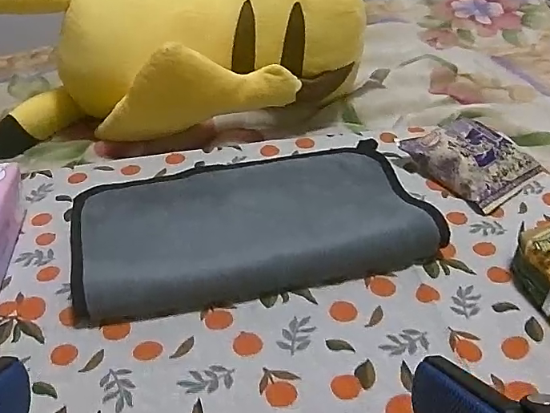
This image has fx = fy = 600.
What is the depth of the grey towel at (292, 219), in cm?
52.3
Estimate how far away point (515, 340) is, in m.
0.39
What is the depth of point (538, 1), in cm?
100.4
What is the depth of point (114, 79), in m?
0.65
